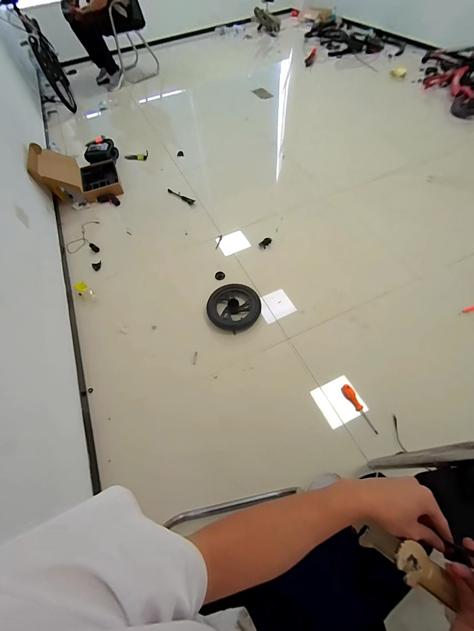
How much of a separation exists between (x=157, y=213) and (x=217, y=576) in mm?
1825

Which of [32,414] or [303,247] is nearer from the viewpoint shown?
[32,414]

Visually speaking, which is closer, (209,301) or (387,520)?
(387,520)

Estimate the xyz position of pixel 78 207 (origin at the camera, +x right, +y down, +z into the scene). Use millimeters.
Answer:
(-1102, -749, 1826)

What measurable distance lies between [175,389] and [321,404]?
63.7 cm

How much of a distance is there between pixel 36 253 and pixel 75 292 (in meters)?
0.30

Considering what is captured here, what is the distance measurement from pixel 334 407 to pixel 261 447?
1.232 ft

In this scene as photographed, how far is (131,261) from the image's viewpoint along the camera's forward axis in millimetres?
1551

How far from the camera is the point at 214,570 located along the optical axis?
30.7 cm

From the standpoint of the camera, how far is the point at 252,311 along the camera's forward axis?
1271 mm

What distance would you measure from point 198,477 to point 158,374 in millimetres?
469

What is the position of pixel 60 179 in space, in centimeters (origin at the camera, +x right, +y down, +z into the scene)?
(-121.5, -93.5, 180.5)

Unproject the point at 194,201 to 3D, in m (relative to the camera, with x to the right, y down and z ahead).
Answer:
(-0.291, -0.775, 1.785)

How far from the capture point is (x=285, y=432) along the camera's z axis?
3.855 feet

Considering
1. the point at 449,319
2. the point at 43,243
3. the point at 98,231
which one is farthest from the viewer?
the point at 98,231

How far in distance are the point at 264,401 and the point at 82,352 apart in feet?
2.95

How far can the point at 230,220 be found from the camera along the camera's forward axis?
164.9 cm

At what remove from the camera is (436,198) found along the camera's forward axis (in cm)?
164.5

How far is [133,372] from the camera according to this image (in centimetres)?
122.4

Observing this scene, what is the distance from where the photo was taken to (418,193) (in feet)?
5.64

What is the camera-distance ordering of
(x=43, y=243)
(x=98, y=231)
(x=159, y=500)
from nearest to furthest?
1. (x=159, y=500)
2. (x=43, y=243)
3. (x=98, y=231)

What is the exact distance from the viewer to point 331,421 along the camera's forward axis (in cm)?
108.5

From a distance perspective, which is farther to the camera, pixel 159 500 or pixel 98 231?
pixel 98 231
